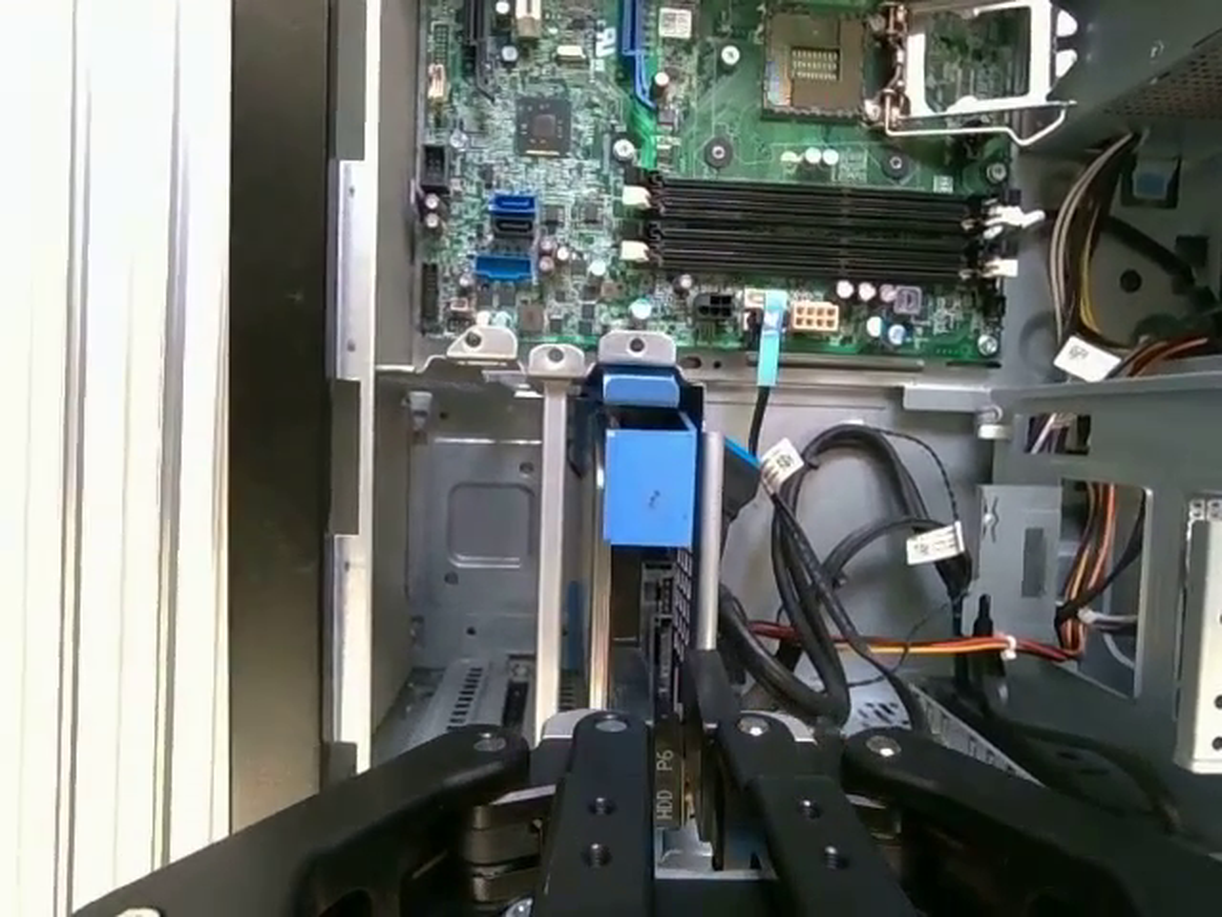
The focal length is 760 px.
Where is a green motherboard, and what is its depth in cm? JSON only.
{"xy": [638, 163], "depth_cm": 30.5}
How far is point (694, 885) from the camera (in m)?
0.084
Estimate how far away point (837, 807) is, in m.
0.090
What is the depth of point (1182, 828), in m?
0.206
